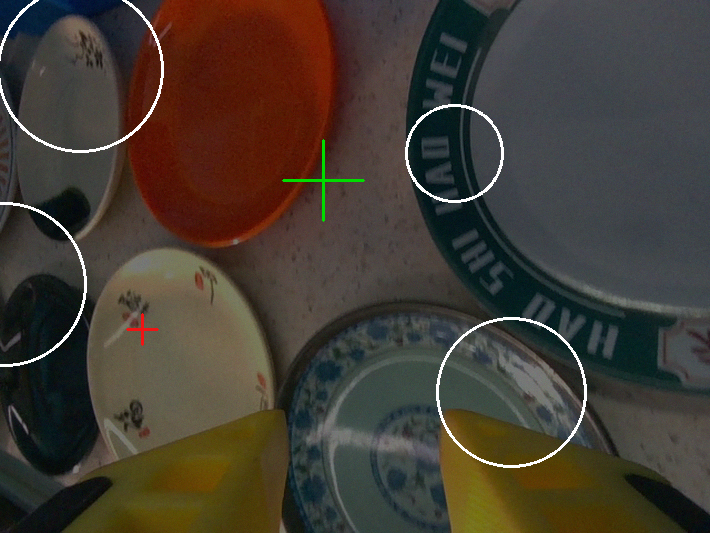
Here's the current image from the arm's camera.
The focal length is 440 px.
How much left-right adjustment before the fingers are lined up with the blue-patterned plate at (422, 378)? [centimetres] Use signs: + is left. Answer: -2.7
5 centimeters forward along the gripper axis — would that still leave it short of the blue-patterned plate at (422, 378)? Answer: yes
